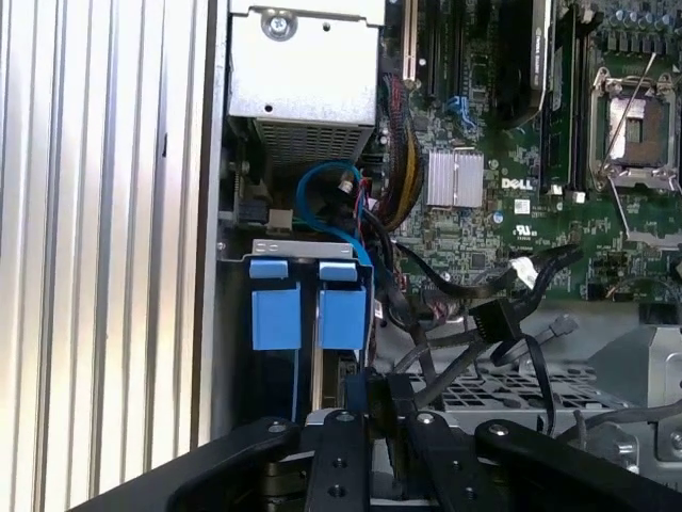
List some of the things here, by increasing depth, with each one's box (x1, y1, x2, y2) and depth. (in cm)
black cable bundle: [556, 400, 682, 443], 22.5 cm
black cable bundle: [373, 258, 436, 383], 22.9 cm
black cable bundle: [363, 209, 394, 272], 24.8 cm
black cable bundle: [377, 74, 425, 231], 24.8 cm
blue cable: [295, 161, 372, 266], 24.9 cm
silver heat sink: [426, 150, 485, 208], 32.2 cm
black cable bundle: [395, 242, 516, 299], 32.8 cm
black cable bundle: [395, 244, 582, 435], 33.3 cm
green motherboard: [395, 0, 682, 301], 33.4 cm
metal CPU socket: [589, 68, 679, 183], 34.4 cm

